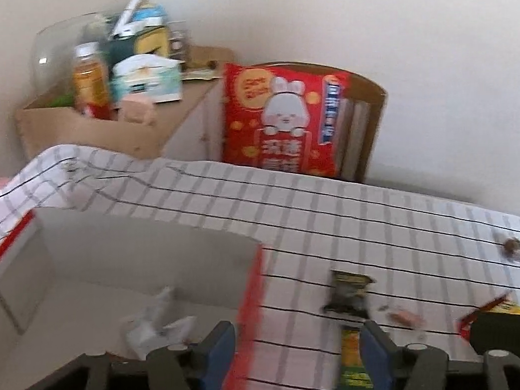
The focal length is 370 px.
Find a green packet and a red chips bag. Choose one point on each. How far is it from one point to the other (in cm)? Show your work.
Green packet: pixel (352, 377), depth ~ 35.1 cm
Red chips bag: pixel (280, 115), depth ~ 101.6 cm
Gap in the image plane ~ 49.9 cm
Depth gap = 101.6 - 35.1 = 66.5 cm
Straight-line distance = sqrt(gap in the image plane**2 + depth gap**2) = sqrt(49.9**2 + 66.5**2) = 83.1 cm
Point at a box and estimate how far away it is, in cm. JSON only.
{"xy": [61, 284], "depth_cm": 40.1}
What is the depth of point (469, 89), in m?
1.054
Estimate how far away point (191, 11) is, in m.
0.971
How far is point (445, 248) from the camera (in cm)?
52.5
